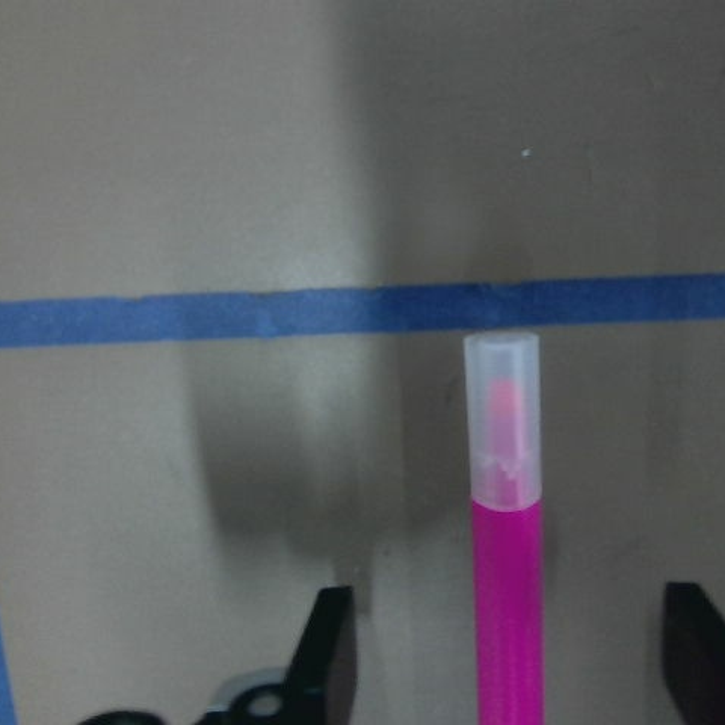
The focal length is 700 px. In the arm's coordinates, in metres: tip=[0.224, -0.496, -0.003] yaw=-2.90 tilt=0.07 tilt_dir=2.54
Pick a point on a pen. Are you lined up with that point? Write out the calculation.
Pen: at (500, 358)
Going straight down, the gripper lands at: (507, 616)
Offset right in the image ≈ -0.002 m
Offset up in the image ≈ 0.061 m
Image right, in the arm's axes = (cos(yaw), sin(yaw)) = (cos(-2.90), sin(-2.90)) = (-0.971, -0.239)
Image up, in the arm's axes = (-sin(yaw), cos(yaw)) = (0.239, -0.971)
Move = offset right × image right + offset up × image up = -0.002 × (-0.971, -0.239) + 0.061 × (0.239, -0.971) = (0.017, -0.059) m
New position = tip + move = (0.224, -0.496) + (0.017, -0.059) = (0.241, -0.555) m
Distance to move = √(0.017² + (-0.059)²) = 0.061 m
Lined up (within 0.02 m)? 0.061 ≥ 0.02, so no
